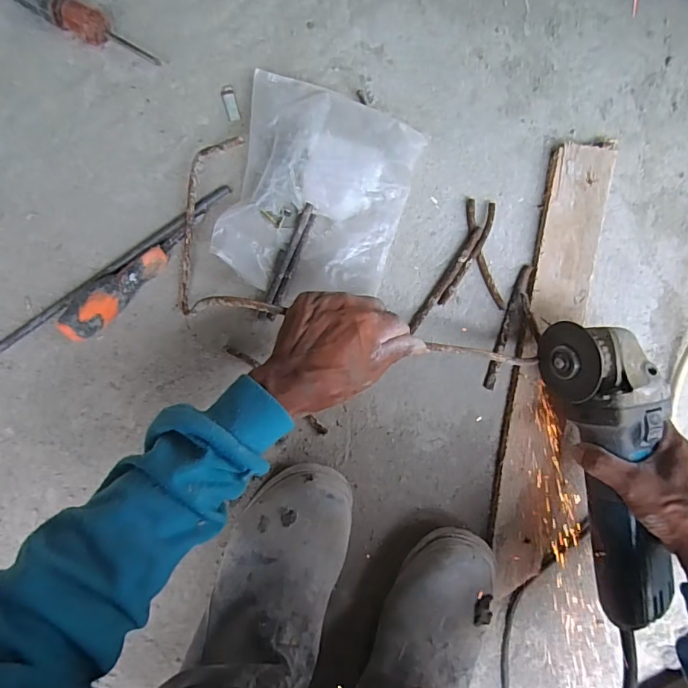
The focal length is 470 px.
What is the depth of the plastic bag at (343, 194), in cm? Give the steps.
Opposite edges: (346, 97), (290, 297)
Real size ≈ 19.9 cm
Size in pixels = √((346 − 290)² + (297 − 97)²) = 208 px
Distance from the camera = focal length × real size / size in pixels = 470 × 19.9 / 208 = 45.0 cm
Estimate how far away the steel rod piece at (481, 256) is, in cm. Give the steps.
Opposite edges: (489, 202), (500, 311)
Real size ≈ 11.1 cm
Size in pixels = √((500 − 489)² + (311 − 202)²) = 110 px
Distance from the camera = focal length × real size / size in pixels = 470 × 11.1 / 110 = 47.4 cm
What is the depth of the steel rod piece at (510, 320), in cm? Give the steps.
Opposite edges: (529, 264), (491, 390)
Real size ≈ 13.5 cm
Size in pixels = √((529 − 491)² + (390 − 264)²) = 132 px
Distance from the camera = focal length × real size / size in pixels = 470 × 13.5 / 132 = 48.1 cm
